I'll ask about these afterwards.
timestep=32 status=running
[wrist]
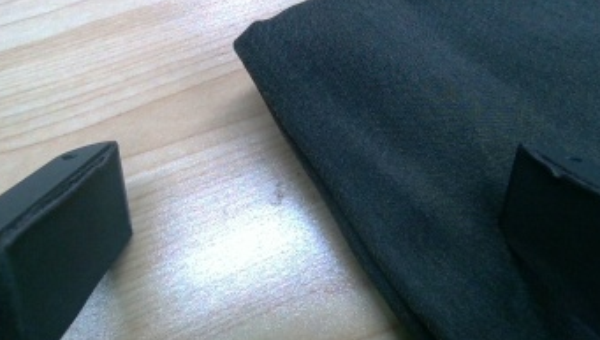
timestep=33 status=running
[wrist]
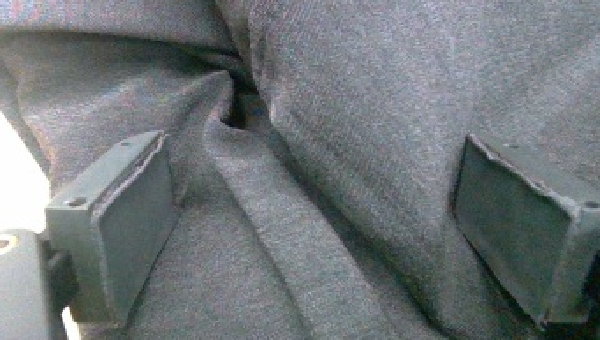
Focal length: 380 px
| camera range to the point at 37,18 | 0.12 m |
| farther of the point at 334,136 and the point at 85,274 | the point at 334,136 |
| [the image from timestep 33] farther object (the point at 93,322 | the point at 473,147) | the point at 473,147 |
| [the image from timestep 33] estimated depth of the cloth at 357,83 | 0.10 m |
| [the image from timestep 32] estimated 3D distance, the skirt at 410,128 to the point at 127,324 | 0.08 m |
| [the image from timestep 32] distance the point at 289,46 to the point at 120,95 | 0.05 m |
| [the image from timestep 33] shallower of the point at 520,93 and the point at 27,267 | the point at 27,267 |
